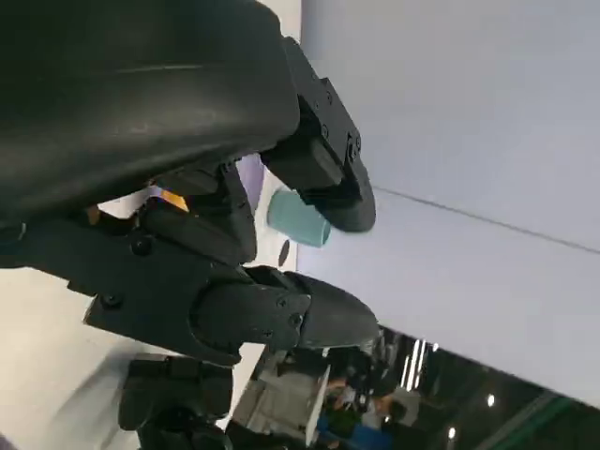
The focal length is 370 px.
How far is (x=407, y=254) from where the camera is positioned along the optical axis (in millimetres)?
680

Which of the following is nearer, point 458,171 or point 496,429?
point 458,171

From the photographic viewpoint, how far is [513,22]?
418mm

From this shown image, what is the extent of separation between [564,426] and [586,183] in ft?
10.110

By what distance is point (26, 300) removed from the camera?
22.7 cm

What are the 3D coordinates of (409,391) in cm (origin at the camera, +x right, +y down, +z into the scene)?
(83.6, 133.0, 294.8)

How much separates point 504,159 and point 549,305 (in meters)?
0.288

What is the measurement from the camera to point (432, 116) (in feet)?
1.700

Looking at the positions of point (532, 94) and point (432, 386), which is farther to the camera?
point (432, 386)

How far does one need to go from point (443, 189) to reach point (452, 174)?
30 millimetres

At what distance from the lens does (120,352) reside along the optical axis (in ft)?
1.109

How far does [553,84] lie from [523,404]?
3106 mm

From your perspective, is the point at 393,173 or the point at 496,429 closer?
the point at 393,173

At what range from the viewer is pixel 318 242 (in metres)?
0.539

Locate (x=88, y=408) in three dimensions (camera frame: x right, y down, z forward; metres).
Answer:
(-0.186, 0.157, 0.313)

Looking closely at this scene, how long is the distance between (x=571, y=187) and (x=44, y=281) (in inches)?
23.92

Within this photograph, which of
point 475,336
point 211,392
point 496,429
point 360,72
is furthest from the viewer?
point 496,429

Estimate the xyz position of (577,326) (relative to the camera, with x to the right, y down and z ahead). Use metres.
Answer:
(0.468, 0.173, 0.626)

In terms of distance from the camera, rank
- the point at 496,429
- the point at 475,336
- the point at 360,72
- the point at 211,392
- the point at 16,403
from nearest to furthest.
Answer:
the point at 16,403 → the point at 211,392 → the point at 360,72 → the point at 475,336 → the point at 496,429

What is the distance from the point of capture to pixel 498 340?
711 mm

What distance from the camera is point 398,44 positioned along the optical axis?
47.7 cm

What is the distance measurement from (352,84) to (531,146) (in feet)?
0.851

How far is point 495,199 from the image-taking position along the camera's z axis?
559mm
